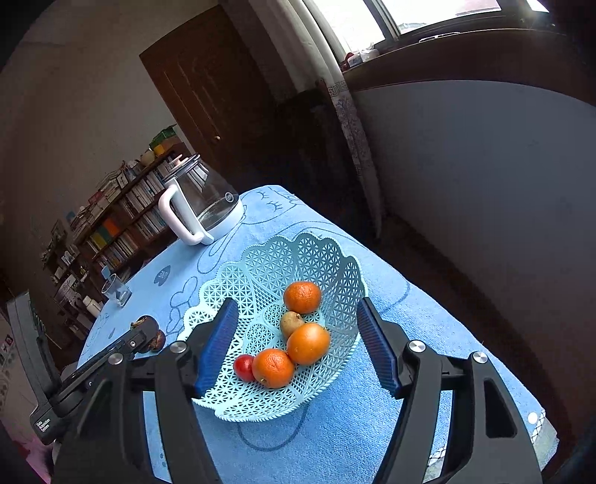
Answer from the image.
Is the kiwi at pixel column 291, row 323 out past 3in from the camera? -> yes
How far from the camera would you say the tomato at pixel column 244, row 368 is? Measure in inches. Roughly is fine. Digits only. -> 8
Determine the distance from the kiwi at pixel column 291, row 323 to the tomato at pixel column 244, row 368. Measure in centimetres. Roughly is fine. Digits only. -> 7
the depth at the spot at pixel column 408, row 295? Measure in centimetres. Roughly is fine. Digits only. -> 20
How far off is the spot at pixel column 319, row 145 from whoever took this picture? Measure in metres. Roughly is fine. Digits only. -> 1.10
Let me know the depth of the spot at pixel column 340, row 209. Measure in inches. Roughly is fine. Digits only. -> 48
